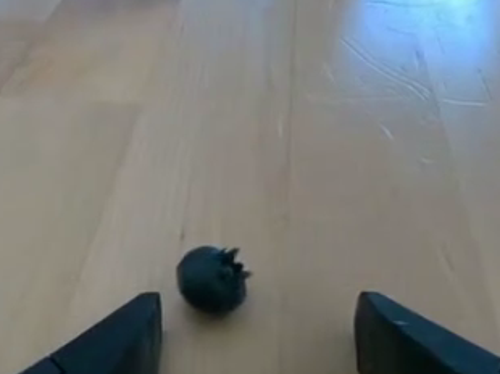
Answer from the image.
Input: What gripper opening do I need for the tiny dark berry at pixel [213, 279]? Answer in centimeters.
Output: About 1.5 cm across.
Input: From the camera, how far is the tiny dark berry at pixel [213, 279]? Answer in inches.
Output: That's 4.2 in.
